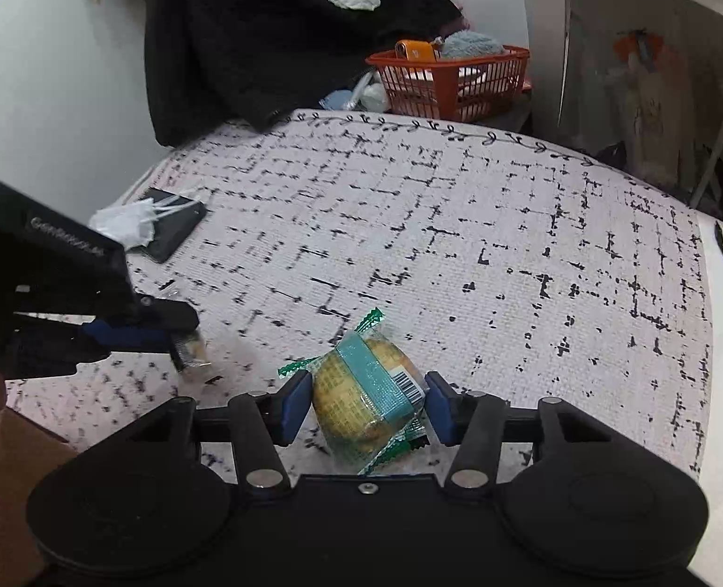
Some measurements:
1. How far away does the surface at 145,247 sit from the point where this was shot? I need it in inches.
12.6
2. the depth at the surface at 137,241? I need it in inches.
12.4
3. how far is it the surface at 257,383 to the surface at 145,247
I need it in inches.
8.9
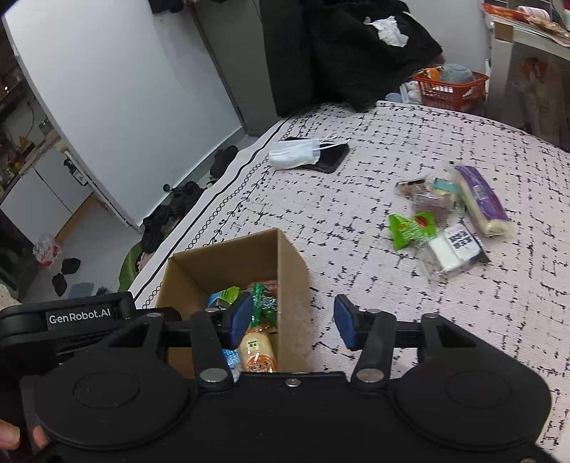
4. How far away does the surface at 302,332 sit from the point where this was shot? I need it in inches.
9.7
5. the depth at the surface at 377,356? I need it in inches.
2.5
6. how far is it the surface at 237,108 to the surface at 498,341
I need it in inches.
69.3
